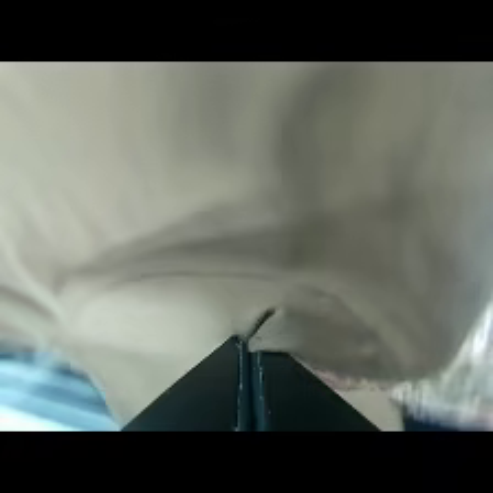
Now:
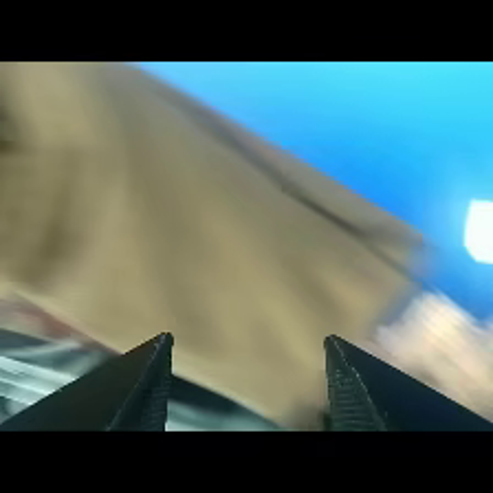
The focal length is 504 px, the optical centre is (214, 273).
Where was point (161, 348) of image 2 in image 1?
on the gripper
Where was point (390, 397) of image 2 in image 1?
on the gripper
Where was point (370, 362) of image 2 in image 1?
on the gripper
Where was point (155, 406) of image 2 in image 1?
on the gripper
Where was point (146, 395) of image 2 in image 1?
on the gripper
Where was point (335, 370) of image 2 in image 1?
on the gripper
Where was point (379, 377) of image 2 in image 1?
on the gripper
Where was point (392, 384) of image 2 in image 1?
on the gripper
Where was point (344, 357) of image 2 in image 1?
on the gripper
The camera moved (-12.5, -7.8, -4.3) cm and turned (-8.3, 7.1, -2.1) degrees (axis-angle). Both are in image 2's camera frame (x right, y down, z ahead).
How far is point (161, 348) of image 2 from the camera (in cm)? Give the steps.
Same point in image 1: it moves with the camera, so can't triangulate
Estimated depth ~ 15.1 cm
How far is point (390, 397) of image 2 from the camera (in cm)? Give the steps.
Same point in image 1: it moves with the camera, so can't triangulate
Estimated depth ~ 11.9 cm
